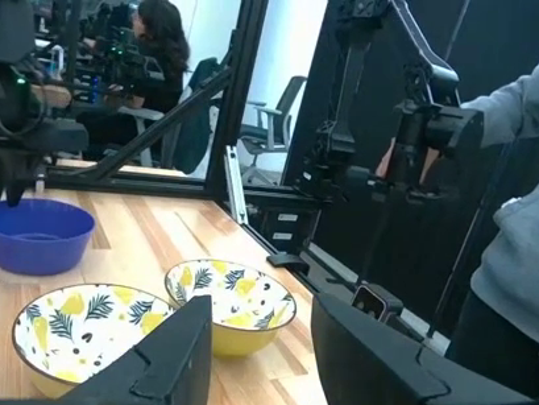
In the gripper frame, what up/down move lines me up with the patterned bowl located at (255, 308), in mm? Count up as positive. -155
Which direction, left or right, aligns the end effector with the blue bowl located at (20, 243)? left
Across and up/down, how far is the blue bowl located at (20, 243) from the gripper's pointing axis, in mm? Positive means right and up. -215, -89
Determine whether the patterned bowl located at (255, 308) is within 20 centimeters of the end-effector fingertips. No
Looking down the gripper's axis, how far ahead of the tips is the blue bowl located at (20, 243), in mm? 297
